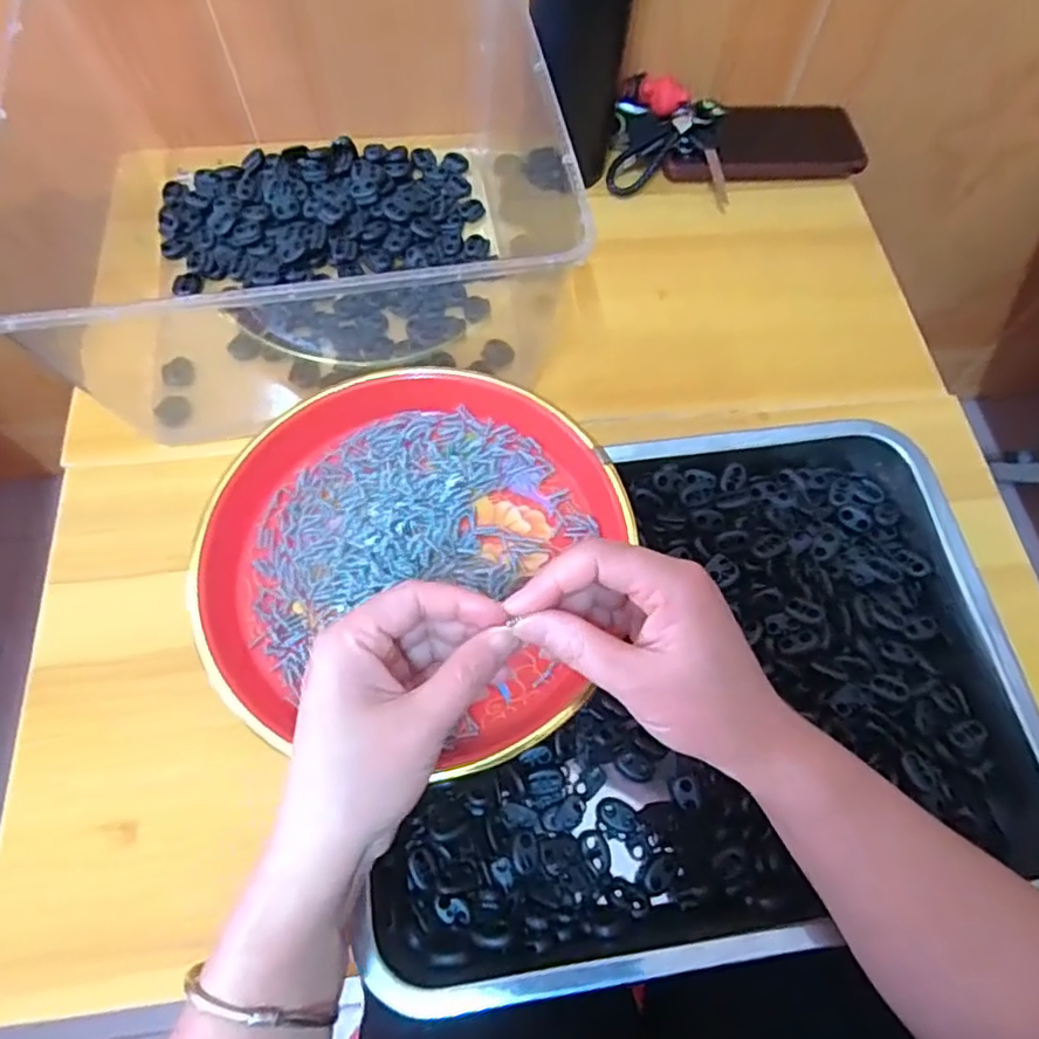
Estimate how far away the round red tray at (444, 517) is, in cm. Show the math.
Edge pixels: (196, 539), (638, 539)
Physical size ≈ 23.6 cm
Size in pixels = 638 - 196 = 442 px
Focal length ≈ 690 px
Depth = focal length * physical size / size in pixels = 690 * 23.6 / 442 = 36.8 cm
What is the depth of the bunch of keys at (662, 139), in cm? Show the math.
Edge pixels: (635, 75), (635, 195)
Physical size ≈ 9.8 cm
Size in pixels = 195 - 75 = 120 px
Depth = focal length * physical size / size in pixels = 690 * 9.8 / 120 = 56.4 cm
